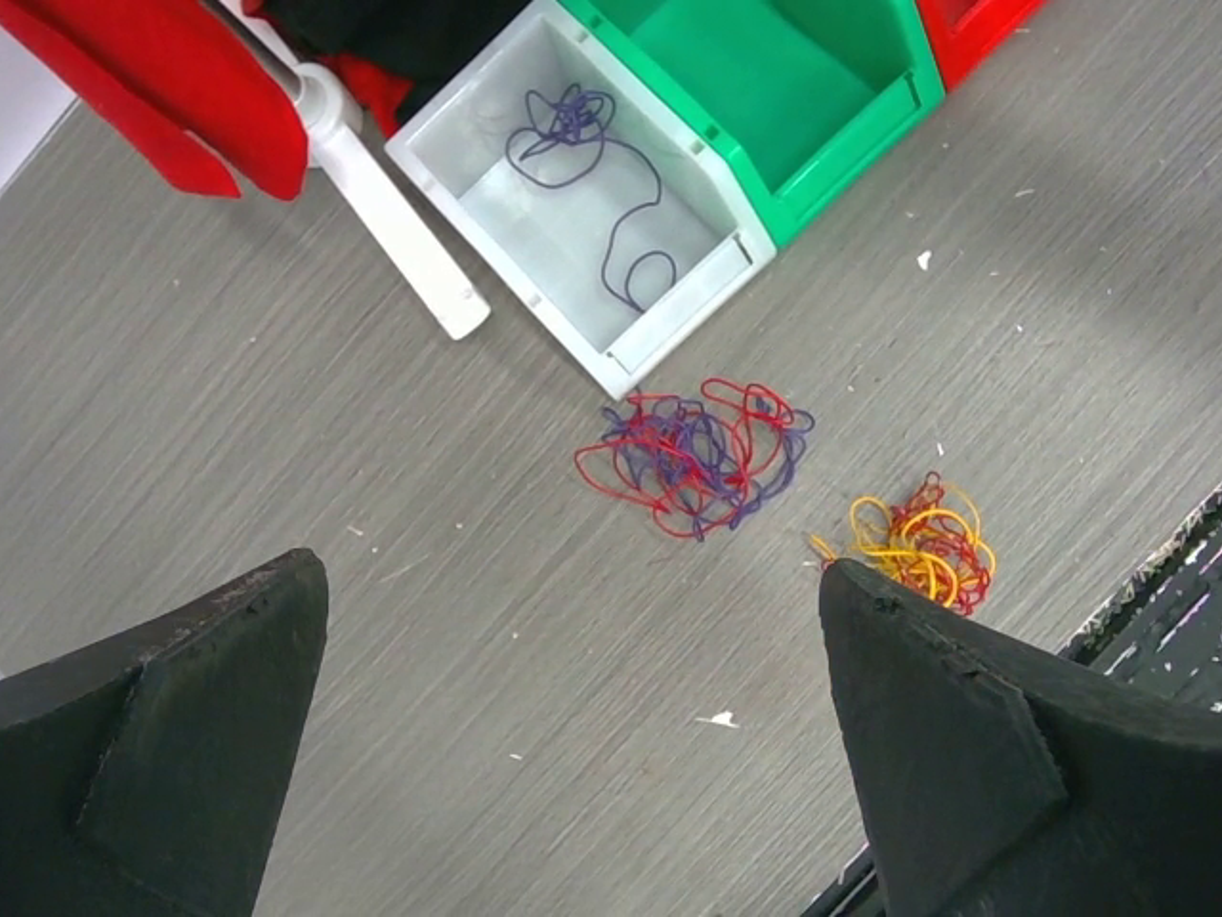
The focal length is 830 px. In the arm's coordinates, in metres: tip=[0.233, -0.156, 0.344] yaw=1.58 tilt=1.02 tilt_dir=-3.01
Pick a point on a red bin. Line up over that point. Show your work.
Red bin: pixel (957, 46)
Where the gripper would land: (691, 572)
Error right in the image ≈ 0.147 m
Error up in the image ≈ 0.270 m
Image right, in the arm's axes = (cos(yaw), sin(yaw)) = (cos(1.58), sin(1.58)) = (-0.009, 1.000)
Image up, in the arm's axes = (-sin(yaw), cos(yaw)) = (-1.000, -0.009)
Move = error right × image right + error up × image up = 0.147 × (-0.009, 1.000) + 0.270 × (-1.000, -0.009) = (-0.271, 0.145) m
Target = tip + move = (0.233, -0.156) + (-0.271, 0.145) = (-0.038, -0.011) m
Length of the move = √((-0.271)² + 0.145²) = 0.307 m
Lined up before moving (within 0.02 m)? 0.307 ≥ 0.02, so no
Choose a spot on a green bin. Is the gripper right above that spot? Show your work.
Green bin: pixel (800, 81)
Where the gripper would land: (691, 572)
Error right in the image ≈ 0.071 m
Error up in the image ≈ 0.284 m
Image right, in the arm's axes = (cos(yaw), sin(yaw)) = (cos(1.58), sin(1.58)) = (-0.009, 1.000)
Image up, in the arm's axes = (-sin(yaw), cos(yaw)) = (-1.000, -0.009)
Move = error right × image right + error up × image up = 0.071 × (-0.009, 1.000) + 0.284 × (-1.000, -0.009) = (-0.285, 0.068) m
Target = tip + move = (0.233, -0.156) + (-0.285, 0.068) = (-0.052, -0.088) m
Length of the move = √((-0.285)² + 0.068²) = 0.293 m
Lined up (within 0.02 m)? 0.293 ≥ 0.02, so no
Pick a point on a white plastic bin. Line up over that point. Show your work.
White plastic bin: pixel (535, 230)
Where the gripper would land: (691, 572)
Error right in the image ≈ -0.089 m
Error up in the image ≈ 0.206 m
Image right, in the arm's axes = (cos(yaw), sin(yaw)) = (cos(1.58), sin(1.58)) = (-0.009, 1.000)
Image up, in the arm's axes = (-sin(yaw), cos(yaw)) = (-1.000, -0.009)
Move = error right × image right + error up × image up = -0.089 × (-0.009, 1.000) + 0.206 × (-1.000, -0.009) = (-0.205, -0.091) m
Target = tip + move = (0.233, -0.156) + (-0.205, -0.091) = (0.028, -0.247) m
Length of the move = √((-0.205)² + (-0.091)²) = 0.224 m
Lined up before moving (within 0.02 m)? 0.224 ≥ 0.02, so no
